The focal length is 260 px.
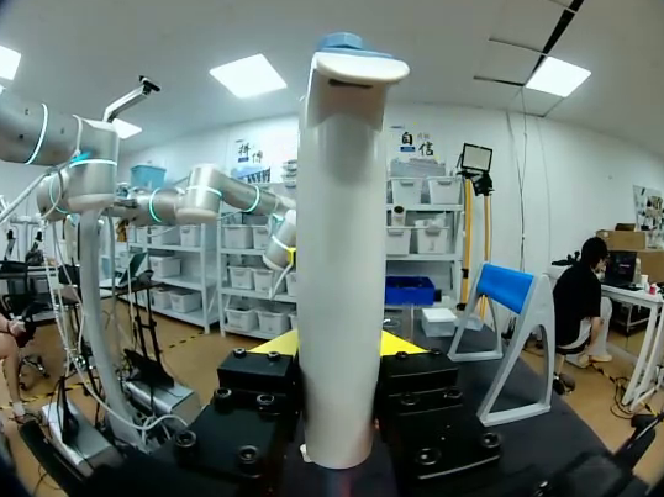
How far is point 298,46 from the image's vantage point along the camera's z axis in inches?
65.21

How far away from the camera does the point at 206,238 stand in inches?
109.57

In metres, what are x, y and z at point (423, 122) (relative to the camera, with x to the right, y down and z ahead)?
(1.013, -1.384, 2.511)

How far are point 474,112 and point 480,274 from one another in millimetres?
2712

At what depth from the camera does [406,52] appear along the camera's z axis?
1653 mm

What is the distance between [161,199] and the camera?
747mm

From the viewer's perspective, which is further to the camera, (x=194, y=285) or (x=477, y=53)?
(x=194, y=285)

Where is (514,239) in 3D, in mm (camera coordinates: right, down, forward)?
(1956, -68, 2311)

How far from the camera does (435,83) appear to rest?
2.060 meters

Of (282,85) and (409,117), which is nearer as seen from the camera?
(282,85)

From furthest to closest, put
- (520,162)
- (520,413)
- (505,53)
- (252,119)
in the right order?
(252,119)
(520,162)
(505,53)
(520,413)

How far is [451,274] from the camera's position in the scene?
248.4 cm

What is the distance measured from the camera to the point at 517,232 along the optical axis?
2297 millimetres

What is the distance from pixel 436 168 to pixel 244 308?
8.439 ft

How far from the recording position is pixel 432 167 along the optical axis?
2.508 meters

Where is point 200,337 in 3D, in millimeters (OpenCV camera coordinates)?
(-1426, 977, 2459)

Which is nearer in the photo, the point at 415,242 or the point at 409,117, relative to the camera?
the point at 415,242

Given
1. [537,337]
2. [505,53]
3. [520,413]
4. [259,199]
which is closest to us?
[520,413]

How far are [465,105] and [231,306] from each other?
3.566 meters

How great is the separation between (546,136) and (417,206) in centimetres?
212.0

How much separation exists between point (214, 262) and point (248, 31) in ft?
8.276

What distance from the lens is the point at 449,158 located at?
8.085 ft

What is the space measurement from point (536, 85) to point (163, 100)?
4.088 meters
